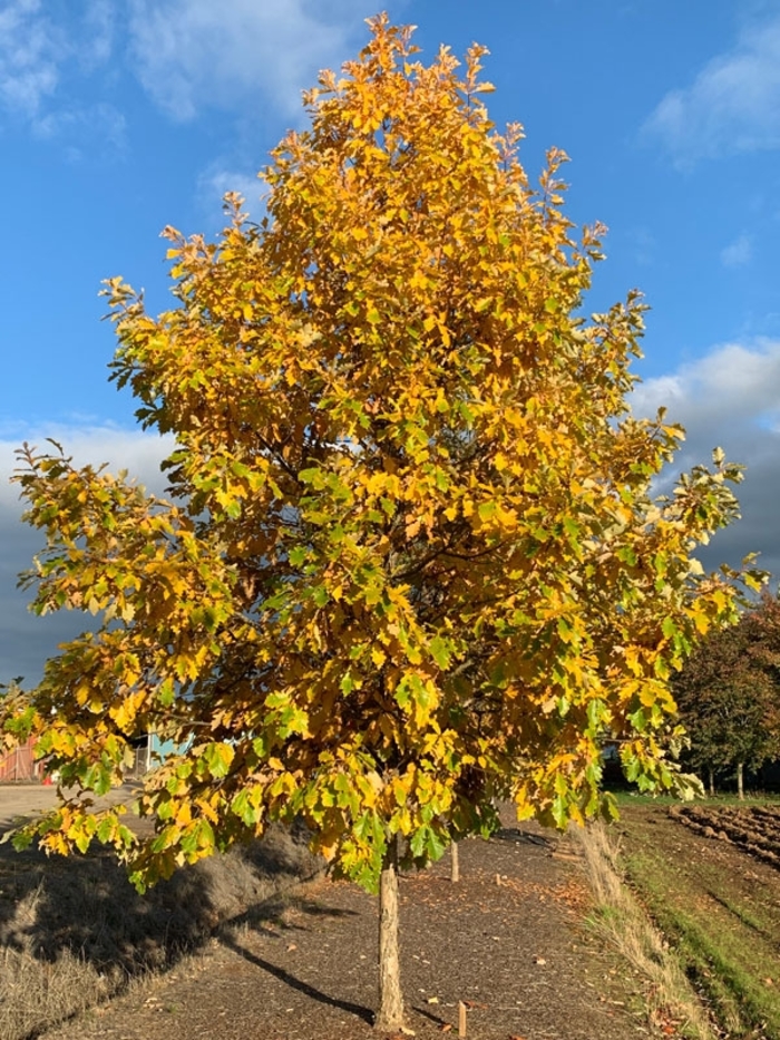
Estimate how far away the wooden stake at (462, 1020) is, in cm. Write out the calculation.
Opposite edges: (462, 1001), (462, 1039)
Physical size ~ 29.8 cm
Apparent size = 1039 - 1001 = 38 px
Focal length ~ 850 px
Distance from the camera = focal length * physical size / apparent size = 850 * 29.8 / 38 = 666.6 cm
